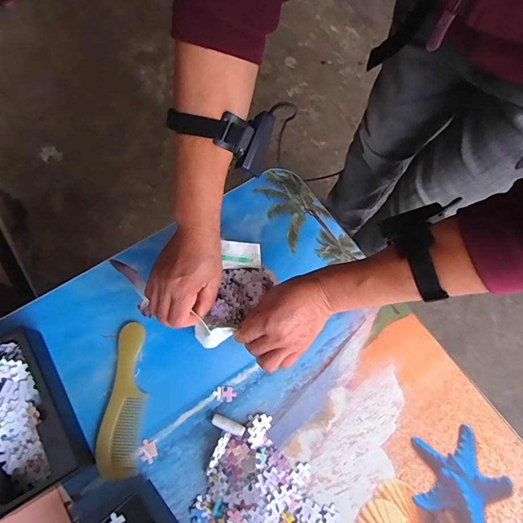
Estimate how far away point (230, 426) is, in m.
0.445
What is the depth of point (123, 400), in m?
0.459
